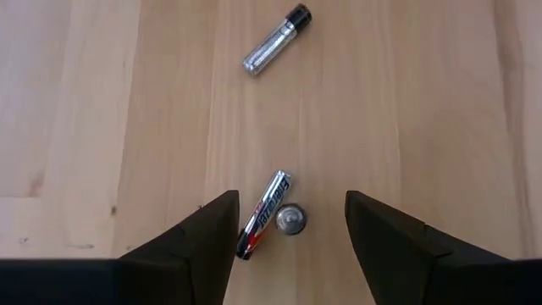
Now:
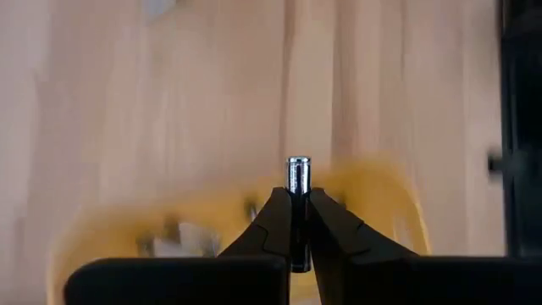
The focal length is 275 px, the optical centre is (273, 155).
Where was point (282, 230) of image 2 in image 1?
on the gripper
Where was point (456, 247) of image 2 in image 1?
out of view
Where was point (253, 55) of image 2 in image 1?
[439, 97]
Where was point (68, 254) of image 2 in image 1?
out of view
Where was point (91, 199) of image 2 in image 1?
out of view
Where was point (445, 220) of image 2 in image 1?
out of view
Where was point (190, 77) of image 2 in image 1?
[328, 153]
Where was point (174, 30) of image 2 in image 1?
[294, 77]
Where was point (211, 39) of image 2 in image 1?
[357, 81]
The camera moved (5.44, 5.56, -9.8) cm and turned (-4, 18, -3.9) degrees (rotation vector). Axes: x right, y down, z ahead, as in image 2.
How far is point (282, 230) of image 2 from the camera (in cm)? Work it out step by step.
Same point in image 1: it moves with the camera, so can't triangulate
Estimated depth: about 7.0 cm
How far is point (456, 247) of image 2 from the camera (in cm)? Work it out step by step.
Same point in image 1: out of view, so can't triangulate
Estimated depth: about 25.7 cm
